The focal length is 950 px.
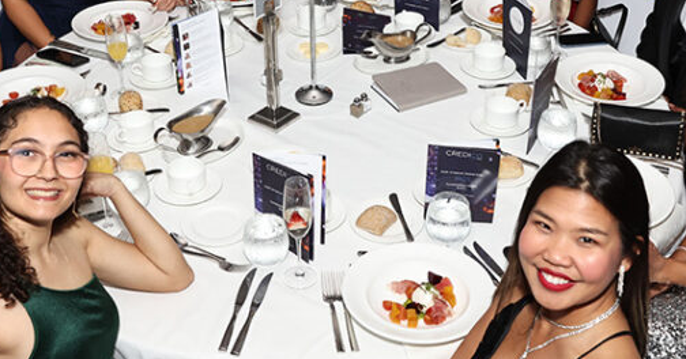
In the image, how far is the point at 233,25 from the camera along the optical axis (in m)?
3.28

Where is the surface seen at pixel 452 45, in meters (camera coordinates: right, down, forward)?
(0.36, -0.44, 3.13)

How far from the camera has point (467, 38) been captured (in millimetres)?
3125

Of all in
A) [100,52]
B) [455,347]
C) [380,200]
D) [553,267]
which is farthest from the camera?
[100,52]

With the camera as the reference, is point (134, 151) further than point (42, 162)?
Yes

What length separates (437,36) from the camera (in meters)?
3.21

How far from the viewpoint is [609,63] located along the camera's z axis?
9.65 ft

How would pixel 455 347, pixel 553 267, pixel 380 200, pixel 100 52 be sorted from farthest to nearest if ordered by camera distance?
pixel 100 52 → pixel 380 200 → pixel 455 347 → pixel 553 267

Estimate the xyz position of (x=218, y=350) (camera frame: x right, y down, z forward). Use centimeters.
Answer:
(-25, 34, 194)

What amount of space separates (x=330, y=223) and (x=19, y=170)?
762 mm

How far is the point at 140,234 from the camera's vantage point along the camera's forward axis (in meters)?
2.04

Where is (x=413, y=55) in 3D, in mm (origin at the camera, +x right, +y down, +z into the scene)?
(228, -405, 3078)

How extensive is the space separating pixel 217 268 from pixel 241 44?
120 cm

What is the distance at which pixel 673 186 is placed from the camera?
2.45 meters

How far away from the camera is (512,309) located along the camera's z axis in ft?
6.29

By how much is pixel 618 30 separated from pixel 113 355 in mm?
2551

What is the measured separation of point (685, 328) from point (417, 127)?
2.91 feet

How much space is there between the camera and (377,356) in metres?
1.94

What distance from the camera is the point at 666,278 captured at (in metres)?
2.23

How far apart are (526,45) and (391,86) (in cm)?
42

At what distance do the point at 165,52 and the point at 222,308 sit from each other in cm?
131

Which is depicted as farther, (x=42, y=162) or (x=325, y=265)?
(x=325, y=265)
